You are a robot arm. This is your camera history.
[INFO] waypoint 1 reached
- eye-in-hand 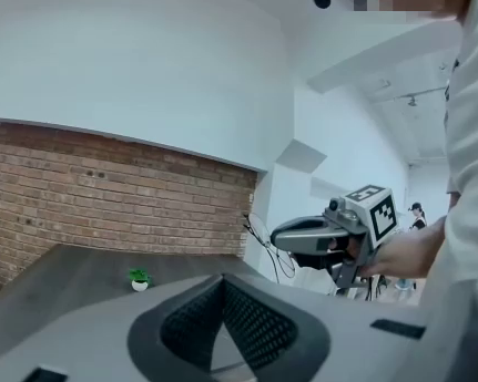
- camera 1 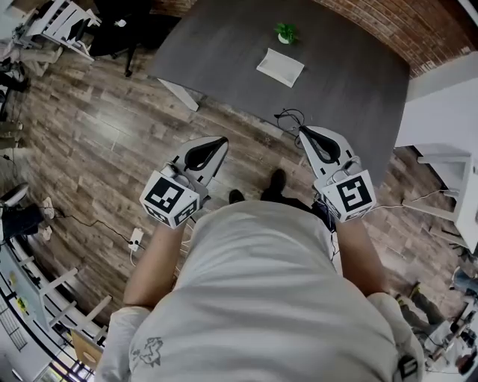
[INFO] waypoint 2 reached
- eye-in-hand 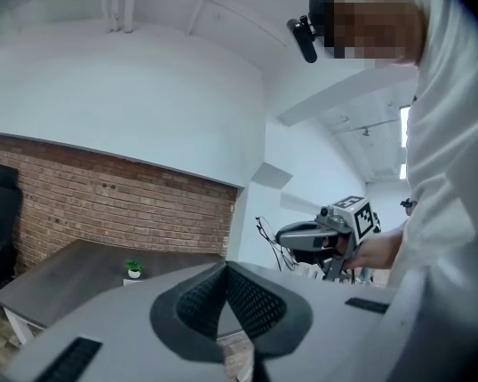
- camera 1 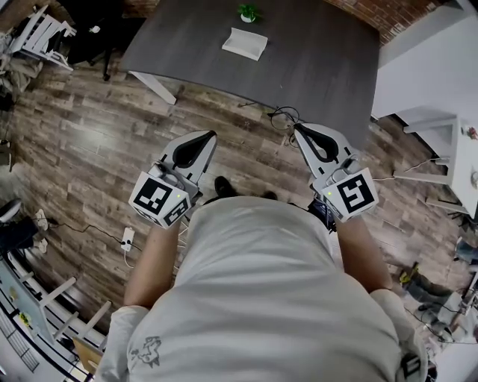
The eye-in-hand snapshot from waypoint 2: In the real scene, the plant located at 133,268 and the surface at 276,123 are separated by 1559 mm, point to point.
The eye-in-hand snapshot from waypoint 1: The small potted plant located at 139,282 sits 543 mm from the camera.
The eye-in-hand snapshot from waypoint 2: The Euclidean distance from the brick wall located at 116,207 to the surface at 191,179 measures 652 mm.
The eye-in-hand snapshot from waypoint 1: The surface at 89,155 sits 753 mm from the camera.
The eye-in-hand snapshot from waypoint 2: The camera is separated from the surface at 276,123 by 1228 mm.
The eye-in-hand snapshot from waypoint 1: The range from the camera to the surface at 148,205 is 945 mm.
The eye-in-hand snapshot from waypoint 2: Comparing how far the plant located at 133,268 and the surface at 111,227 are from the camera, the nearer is the plant located at 133,268.
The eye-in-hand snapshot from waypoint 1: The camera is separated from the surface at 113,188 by 837 mm.
